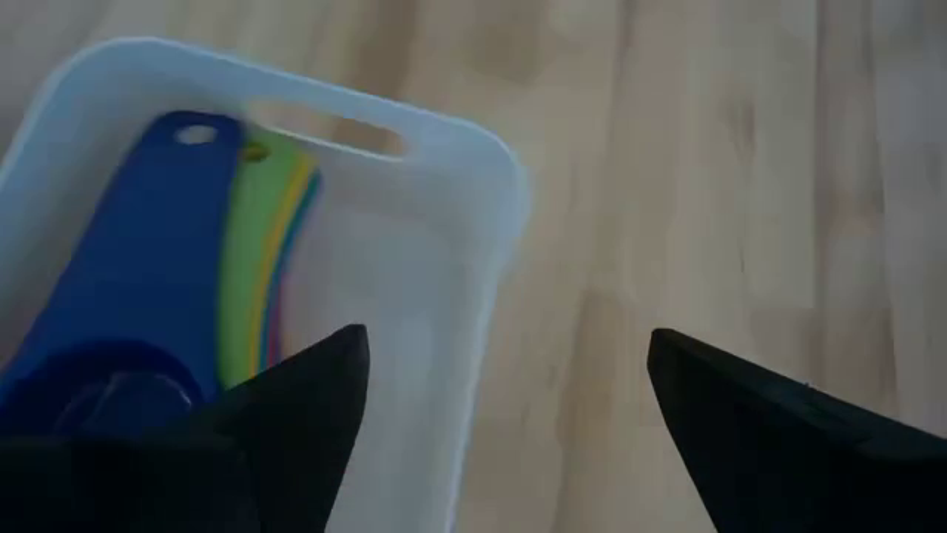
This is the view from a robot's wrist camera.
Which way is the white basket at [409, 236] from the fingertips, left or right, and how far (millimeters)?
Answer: About 41mm to the left.
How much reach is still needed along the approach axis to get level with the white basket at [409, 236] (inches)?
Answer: It's 4.4in.
